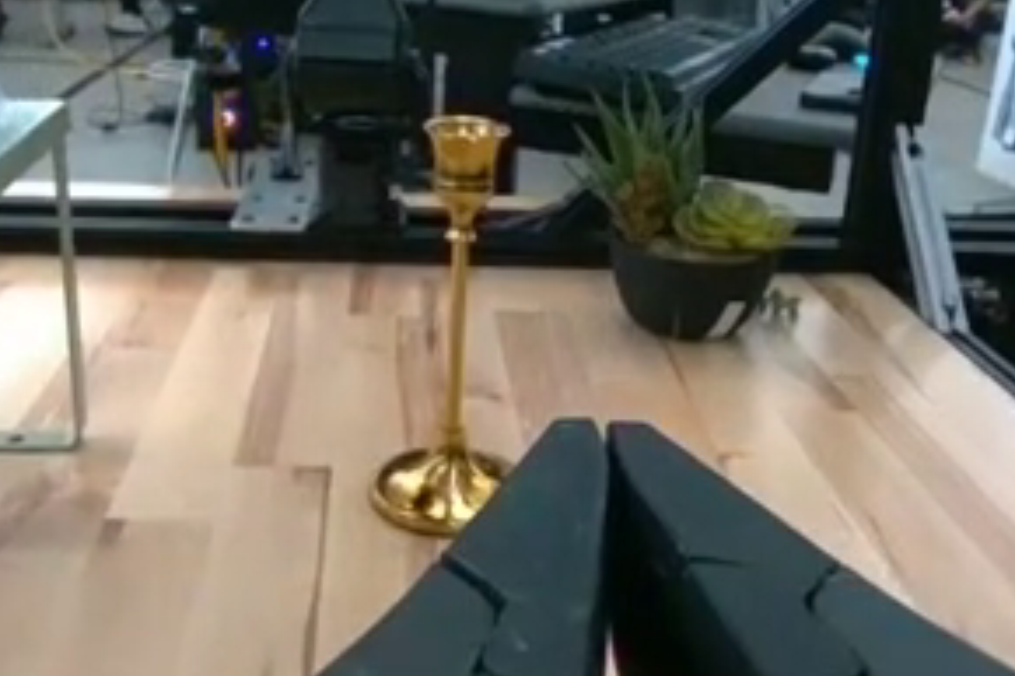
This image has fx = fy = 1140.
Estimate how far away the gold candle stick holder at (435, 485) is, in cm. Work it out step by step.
True size ~ 15.3 cm
Edges: (432, 535), (493, 119)
Size in pixels = sqrt((493 - 432)**2 + (535 - 119)**2) = 420 px
Distance from the camera = focal length * true size / size in pixels = 1140 * 15.3 / 420 = 41.5 cm
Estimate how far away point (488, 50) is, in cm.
89.7
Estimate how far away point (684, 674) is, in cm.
7.7
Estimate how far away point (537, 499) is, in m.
0.09
